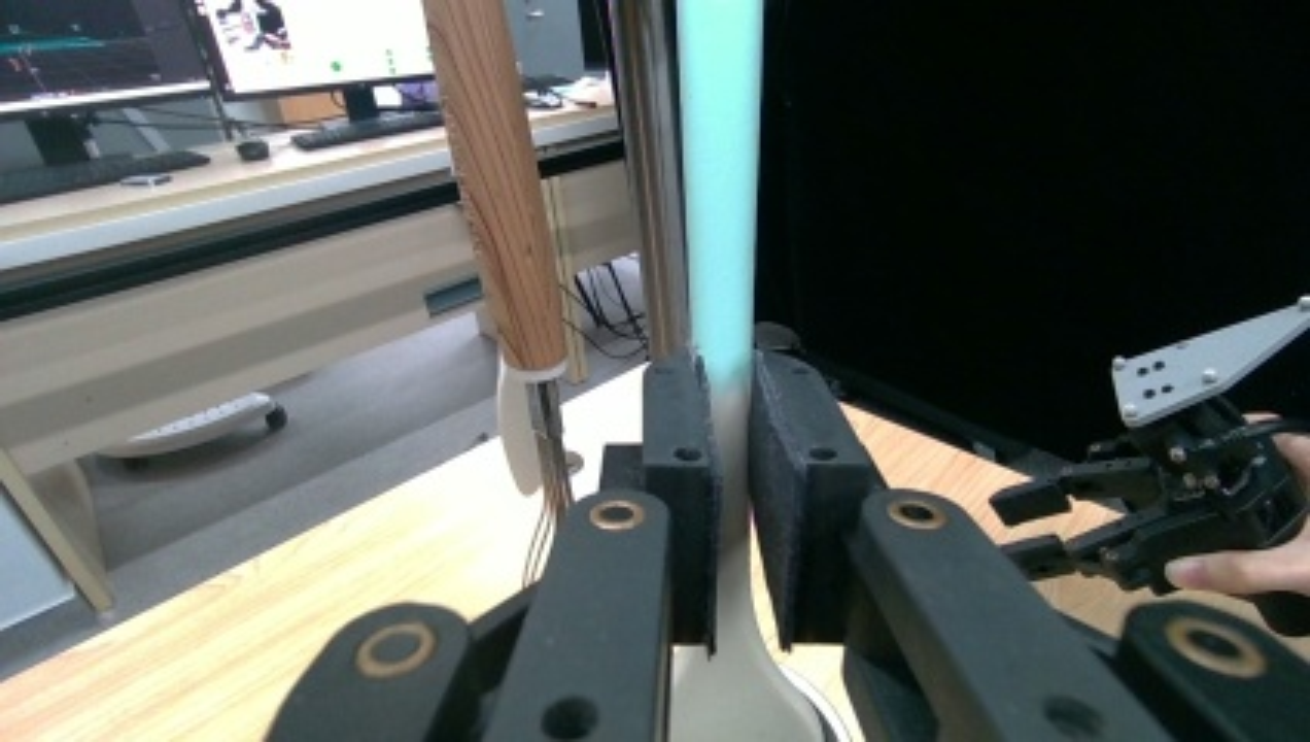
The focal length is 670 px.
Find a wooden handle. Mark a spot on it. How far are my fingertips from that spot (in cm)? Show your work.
Where the fingertips would meet: pixel (716, 409), depth ≈ 11.2 cm
Wooden handle: pixel (480, 85), depth ≈ 13.7 cm
Forward = object depth − fingertip depth = 13.7 − 11.2 = 2.5 cm
Right of the fingertips ≈ -4.6 cm
Down from the fingertips ≈ -6.5 cm
Straight-line distance = √(forward² + right² + down²) = √(2.5² + (-4.6)² + (-6.5)²) = 8.3 cm
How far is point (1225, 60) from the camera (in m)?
0.834
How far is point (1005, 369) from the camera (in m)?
1.193
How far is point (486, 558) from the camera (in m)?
0.501
